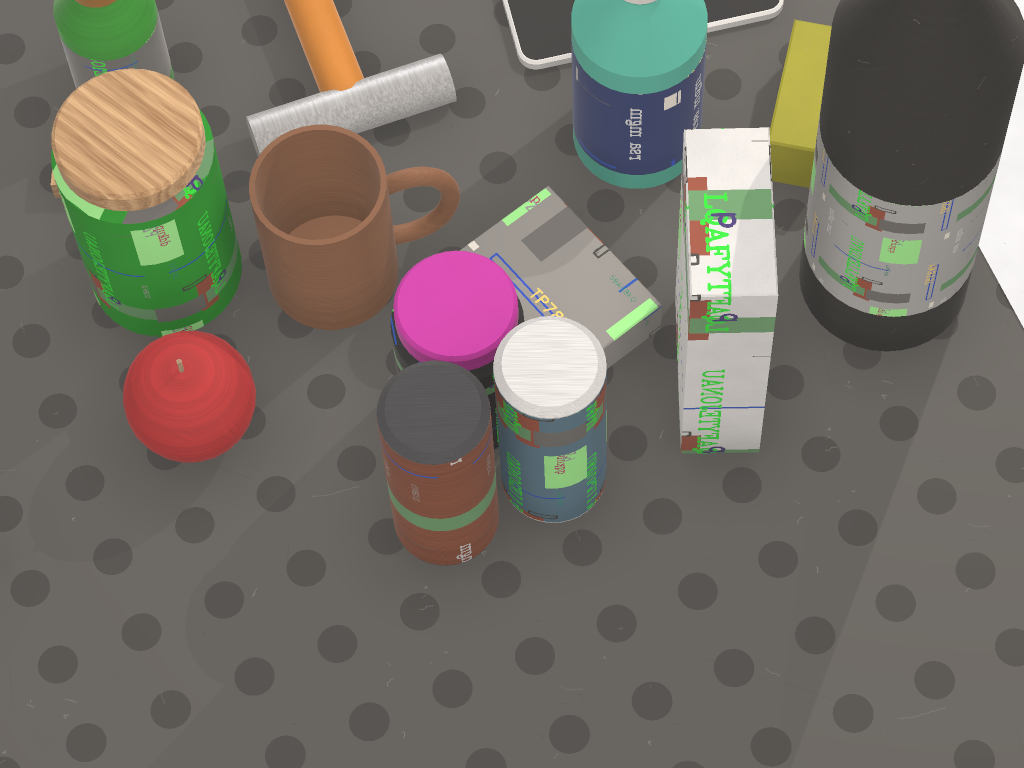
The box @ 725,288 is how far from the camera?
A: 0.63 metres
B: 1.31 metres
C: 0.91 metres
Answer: B
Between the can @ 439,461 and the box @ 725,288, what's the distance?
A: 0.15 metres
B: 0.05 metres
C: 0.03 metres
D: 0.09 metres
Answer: A
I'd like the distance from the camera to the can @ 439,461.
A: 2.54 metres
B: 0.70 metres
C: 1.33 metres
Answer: C
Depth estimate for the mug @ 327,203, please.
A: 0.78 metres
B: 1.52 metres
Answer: B
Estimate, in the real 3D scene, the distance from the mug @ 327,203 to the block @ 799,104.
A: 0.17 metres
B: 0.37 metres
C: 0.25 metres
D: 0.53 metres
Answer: C
